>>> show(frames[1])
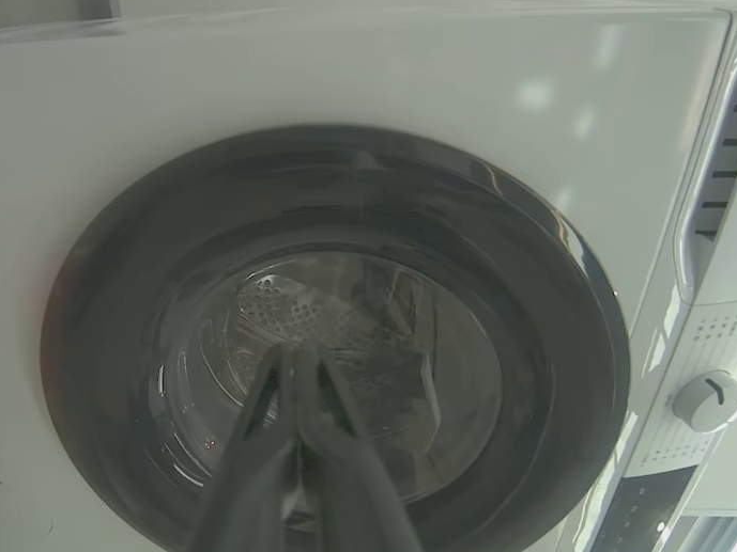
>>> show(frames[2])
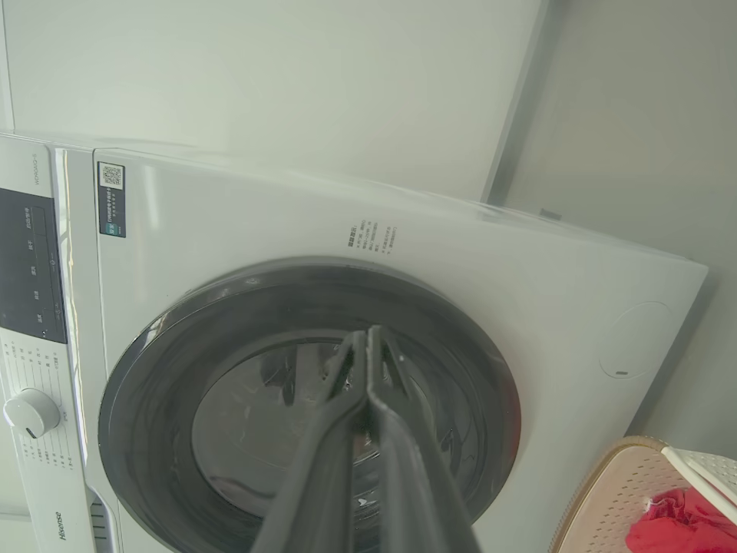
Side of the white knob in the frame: left.
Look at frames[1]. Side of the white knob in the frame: right.
